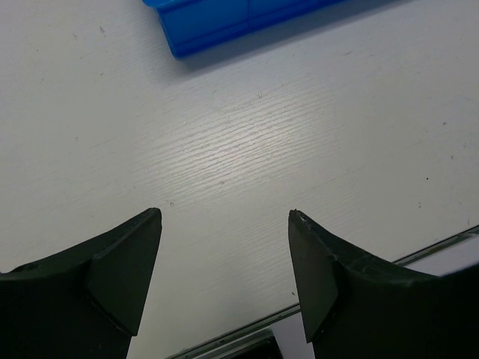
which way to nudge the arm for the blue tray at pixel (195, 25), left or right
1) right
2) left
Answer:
2) left
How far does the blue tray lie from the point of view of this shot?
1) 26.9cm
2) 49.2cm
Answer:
1) 26.9cm
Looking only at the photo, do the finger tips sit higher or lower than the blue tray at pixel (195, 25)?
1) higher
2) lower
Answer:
2) lower
